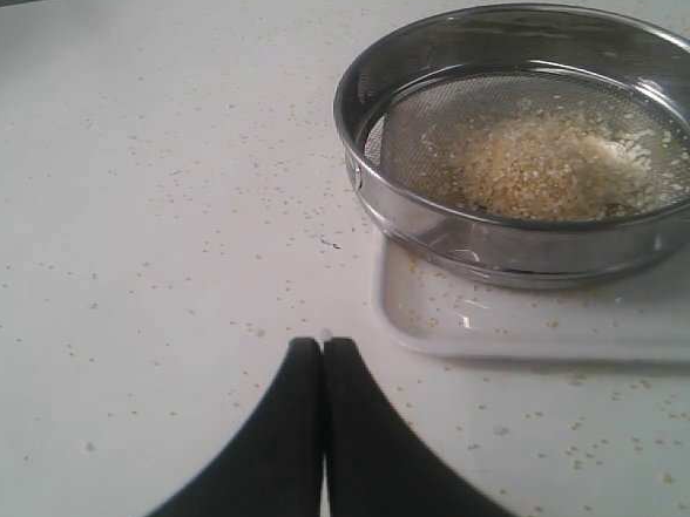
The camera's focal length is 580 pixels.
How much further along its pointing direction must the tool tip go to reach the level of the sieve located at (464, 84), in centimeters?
29.7 cm
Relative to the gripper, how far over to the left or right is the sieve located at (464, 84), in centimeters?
Right: 10.0 cm
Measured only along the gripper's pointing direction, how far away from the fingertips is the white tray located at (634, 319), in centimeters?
13.1 cm
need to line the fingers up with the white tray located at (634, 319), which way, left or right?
Right
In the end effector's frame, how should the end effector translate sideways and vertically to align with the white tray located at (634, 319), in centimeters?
Right: 14.3 cm / down: 6.0 cm
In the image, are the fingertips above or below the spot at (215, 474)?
Above
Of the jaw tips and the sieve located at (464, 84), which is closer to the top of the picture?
The sieve located at (464, 84)
